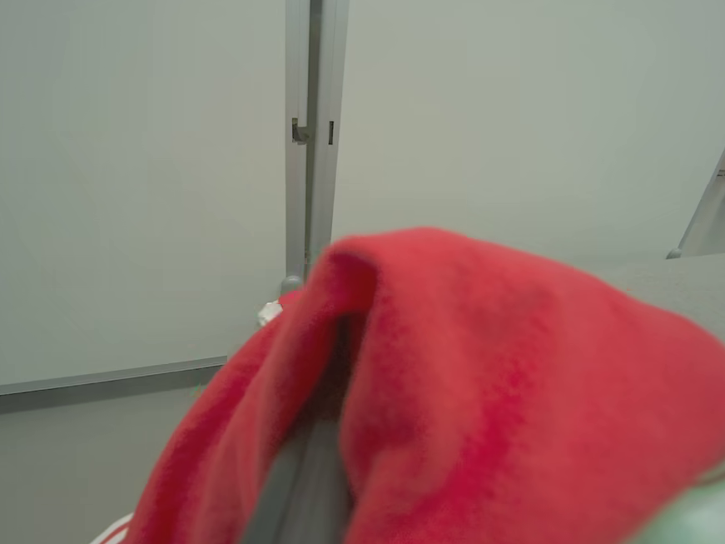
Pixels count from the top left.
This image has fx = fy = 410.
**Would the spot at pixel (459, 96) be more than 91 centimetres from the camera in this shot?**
No.

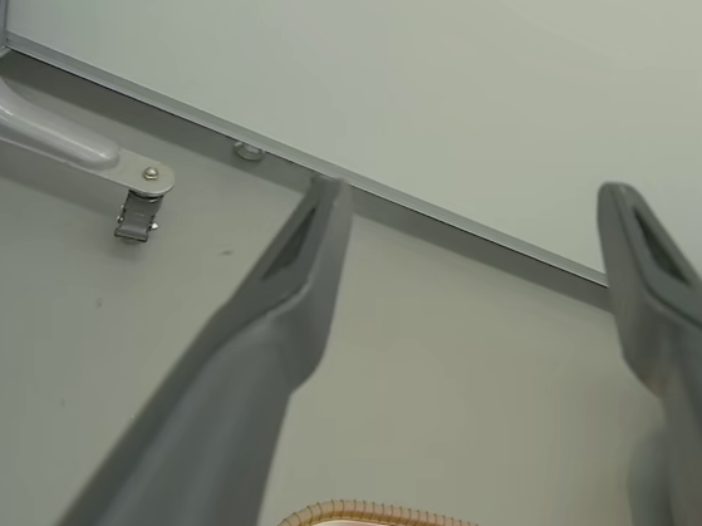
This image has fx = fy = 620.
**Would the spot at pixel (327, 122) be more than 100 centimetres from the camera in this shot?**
No.

